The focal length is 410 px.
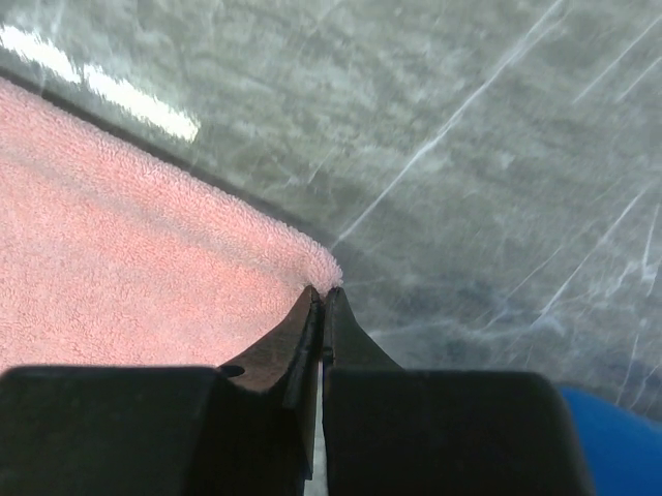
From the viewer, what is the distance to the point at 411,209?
206 millimetres

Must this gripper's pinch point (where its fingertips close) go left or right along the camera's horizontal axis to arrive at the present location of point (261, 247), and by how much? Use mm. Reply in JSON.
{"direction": "left", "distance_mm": 27}

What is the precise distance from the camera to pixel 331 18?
0.597ft

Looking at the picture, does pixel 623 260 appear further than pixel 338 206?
Yes

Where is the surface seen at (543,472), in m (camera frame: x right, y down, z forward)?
(0.015, 0.016, 0.029)

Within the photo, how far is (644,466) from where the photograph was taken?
0.164 meters

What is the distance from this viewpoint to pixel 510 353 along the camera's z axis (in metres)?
0.233

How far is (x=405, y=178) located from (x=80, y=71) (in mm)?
151

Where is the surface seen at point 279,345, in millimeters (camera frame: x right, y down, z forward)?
(-13, 22, 90)

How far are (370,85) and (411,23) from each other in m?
0.034

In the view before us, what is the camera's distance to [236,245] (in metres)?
0.169

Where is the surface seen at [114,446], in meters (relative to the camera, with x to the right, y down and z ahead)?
(-0.017, 0.015, 0.030)

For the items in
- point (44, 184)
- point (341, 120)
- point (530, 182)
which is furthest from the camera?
point (530, 182)

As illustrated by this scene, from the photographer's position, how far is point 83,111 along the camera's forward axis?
6.74 inches

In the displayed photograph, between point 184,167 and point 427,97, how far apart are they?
4.69 inches

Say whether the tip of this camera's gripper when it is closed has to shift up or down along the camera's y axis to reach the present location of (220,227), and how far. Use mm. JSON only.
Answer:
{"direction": "up", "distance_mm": 26}

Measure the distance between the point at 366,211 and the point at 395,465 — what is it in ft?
0.577

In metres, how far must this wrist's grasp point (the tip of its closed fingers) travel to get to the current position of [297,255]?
0.026

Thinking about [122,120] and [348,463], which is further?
[122,120]

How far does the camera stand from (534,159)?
21.3 centimetres

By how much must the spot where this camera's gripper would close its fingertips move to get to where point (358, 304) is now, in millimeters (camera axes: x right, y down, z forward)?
(15, 12, 61)

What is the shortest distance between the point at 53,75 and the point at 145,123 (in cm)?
3.9

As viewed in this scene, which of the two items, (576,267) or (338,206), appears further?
(576,267)

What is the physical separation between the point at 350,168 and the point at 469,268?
3.30 inches

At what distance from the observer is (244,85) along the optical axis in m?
0.181

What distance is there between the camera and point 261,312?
0.584 ft

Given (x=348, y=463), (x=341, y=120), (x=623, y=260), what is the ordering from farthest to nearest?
(x=623, y=260) → (x=341, y=120) → (x=348, y=463)
